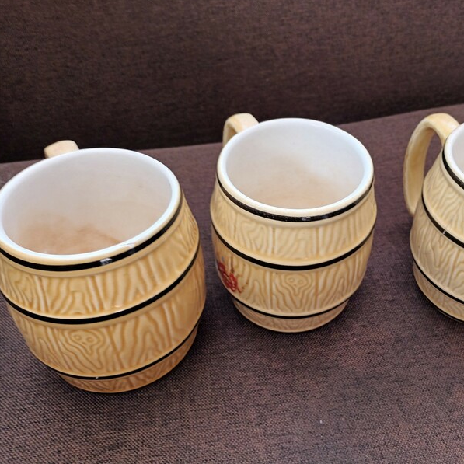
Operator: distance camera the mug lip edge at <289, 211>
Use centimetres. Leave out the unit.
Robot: 35.1
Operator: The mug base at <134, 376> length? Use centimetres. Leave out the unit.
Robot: 6.2
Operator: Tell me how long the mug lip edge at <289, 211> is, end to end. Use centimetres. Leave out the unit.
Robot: 7.1
